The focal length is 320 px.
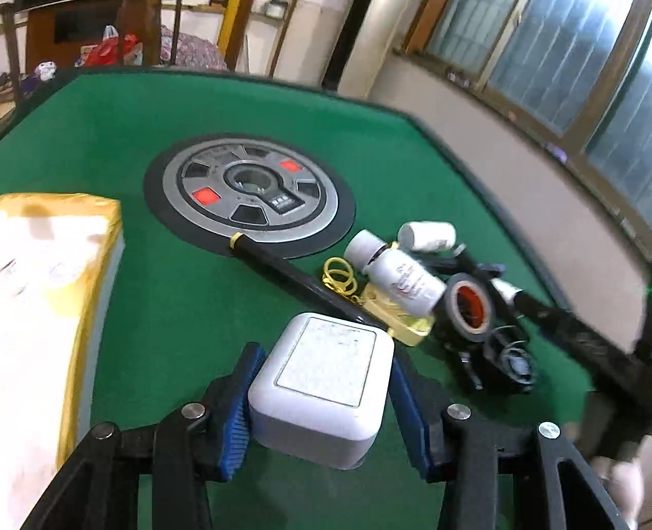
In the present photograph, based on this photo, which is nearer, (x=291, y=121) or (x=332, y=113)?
(x=291, y=121)

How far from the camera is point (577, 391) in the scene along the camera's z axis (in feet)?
0.89

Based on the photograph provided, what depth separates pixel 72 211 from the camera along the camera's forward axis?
0.616 ft

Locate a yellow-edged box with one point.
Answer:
(4, 304)

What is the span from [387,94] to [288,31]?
0.83 meters

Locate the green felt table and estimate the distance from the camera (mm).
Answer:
(164, 283), 215 mm

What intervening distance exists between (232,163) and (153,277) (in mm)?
186

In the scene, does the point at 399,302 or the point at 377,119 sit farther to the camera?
the point at 377,119

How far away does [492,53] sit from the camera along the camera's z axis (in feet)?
3.85

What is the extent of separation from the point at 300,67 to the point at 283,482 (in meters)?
2.43

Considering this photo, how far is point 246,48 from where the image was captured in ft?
5.73

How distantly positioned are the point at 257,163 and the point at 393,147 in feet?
0.98

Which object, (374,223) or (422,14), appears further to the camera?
(422,14)

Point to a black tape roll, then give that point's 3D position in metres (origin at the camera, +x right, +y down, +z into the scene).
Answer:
(467, 306), at (0.127, 0.037, 0.261)

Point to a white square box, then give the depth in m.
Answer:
[323,383], 0.083 m

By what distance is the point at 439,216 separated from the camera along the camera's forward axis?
42.0 centimetres

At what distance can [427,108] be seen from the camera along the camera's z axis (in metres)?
1.56

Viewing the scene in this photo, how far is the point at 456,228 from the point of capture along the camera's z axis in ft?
1.35

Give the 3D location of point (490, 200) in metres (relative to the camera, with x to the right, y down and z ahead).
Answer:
(0.309, -0.122, 0.528)

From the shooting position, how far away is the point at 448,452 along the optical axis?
6.3 centimetres

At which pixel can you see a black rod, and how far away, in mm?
(287,275), 246 mm

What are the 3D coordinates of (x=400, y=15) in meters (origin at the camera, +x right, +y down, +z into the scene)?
(0.461, -1.529, 1.455)
